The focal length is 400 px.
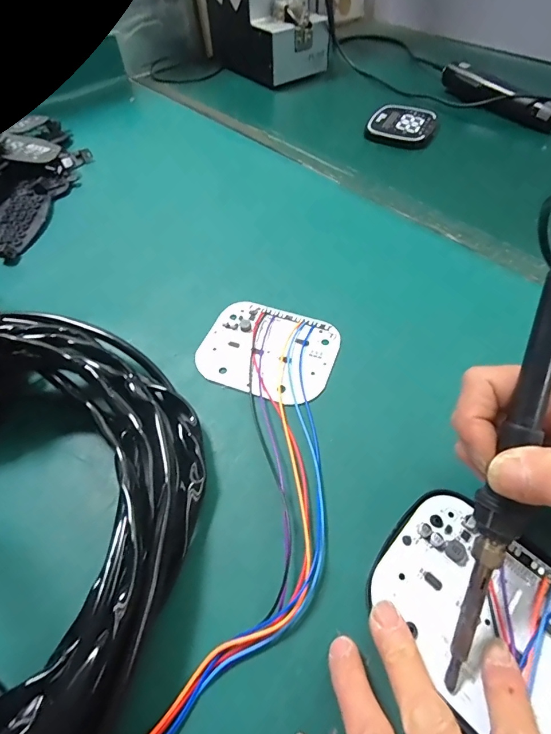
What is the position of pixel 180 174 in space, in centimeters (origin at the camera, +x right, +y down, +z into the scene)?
(-11.9, -24.3, 48.9)

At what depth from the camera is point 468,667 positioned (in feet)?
0.639

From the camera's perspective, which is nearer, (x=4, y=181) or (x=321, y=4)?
(x=4, y=181)

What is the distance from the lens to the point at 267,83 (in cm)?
64.1

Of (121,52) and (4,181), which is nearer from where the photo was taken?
(4,181)

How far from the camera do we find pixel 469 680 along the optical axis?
19.2cm

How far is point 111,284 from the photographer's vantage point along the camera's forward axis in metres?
0.397

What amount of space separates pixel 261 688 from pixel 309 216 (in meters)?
0.396

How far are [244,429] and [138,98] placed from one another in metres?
0.637

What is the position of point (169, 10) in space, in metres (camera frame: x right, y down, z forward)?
(-0.193, -0.653, 0.686)

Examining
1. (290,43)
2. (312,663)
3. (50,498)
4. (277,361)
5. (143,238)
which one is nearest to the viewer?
(312,663)

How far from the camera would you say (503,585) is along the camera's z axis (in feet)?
0.692

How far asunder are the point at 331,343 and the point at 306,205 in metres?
0.200

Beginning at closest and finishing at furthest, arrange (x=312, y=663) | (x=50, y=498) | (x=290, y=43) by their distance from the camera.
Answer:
1. (x=312, y=663)
2. (x=50, y=498)
3. (x=290, y=43)

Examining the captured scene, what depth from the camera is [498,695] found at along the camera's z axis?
0.176m

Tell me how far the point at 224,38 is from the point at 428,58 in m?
0.369

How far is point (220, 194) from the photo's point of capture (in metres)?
0.461

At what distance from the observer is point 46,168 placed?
1.545ft

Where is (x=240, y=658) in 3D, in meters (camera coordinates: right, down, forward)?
(-0.016, 0.140, 0.206)

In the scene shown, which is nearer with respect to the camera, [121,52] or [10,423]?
[10,423]

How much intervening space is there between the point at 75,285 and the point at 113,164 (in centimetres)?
22.5

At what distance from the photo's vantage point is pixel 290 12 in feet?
1.927

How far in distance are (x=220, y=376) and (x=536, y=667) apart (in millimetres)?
236
